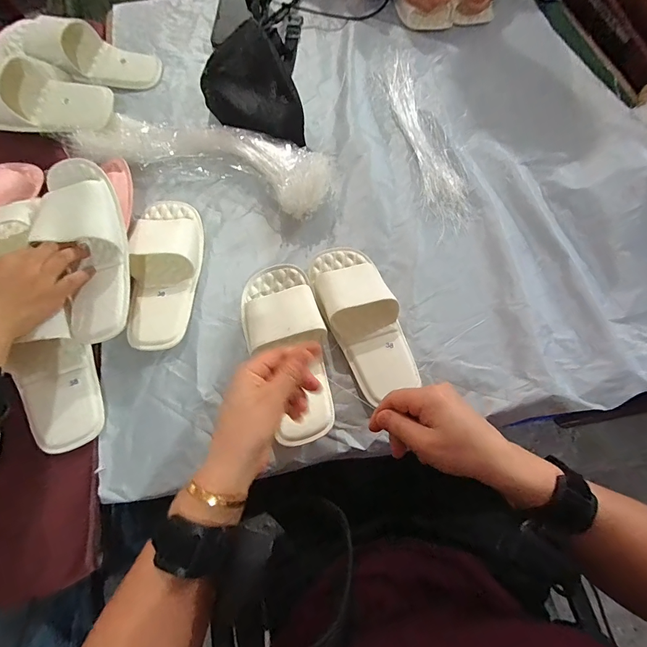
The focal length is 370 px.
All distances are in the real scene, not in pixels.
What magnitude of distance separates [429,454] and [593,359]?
31.8 centimetres

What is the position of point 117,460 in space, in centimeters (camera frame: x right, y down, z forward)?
(-24.5, 16.3, 43.9)

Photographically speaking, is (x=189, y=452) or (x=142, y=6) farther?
(x=142, y=6)

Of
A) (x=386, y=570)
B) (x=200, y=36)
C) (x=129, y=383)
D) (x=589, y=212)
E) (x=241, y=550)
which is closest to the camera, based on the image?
(x=241, y=550)

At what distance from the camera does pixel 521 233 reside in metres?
0.553

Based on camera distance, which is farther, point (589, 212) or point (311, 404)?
point (589, 212)

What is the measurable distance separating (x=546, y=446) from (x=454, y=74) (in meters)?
0.991

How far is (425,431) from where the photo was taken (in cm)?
32.2

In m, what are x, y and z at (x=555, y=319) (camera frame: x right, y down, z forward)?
(0.311, -0.005, 0.496)

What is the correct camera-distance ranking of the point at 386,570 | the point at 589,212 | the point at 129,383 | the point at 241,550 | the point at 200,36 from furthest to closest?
the point at 200,36 → the point at 589,212 → the point at 129,383 → the point at 386,570 → the point at 241,550

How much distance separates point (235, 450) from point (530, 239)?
507mm

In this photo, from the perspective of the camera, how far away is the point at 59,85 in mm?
599

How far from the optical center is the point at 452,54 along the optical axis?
72.0 cm

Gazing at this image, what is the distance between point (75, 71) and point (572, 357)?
923 mm

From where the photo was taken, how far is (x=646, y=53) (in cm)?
66.5

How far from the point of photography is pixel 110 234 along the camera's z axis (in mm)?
448

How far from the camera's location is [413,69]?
680 mm

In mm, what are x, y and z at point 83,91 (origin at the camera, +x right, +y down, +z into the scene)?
(-384, -371, 589)

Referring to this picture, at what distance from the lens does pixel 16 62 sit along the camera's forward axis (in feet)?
1.880

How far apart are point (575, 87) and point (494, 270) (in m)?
0.416

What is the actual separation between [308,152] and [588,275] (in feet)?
1.443

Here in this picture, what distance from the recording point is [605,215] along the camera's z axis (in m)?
0.538

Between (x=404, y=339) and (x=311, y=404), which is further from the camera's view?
(x=404, y=339)
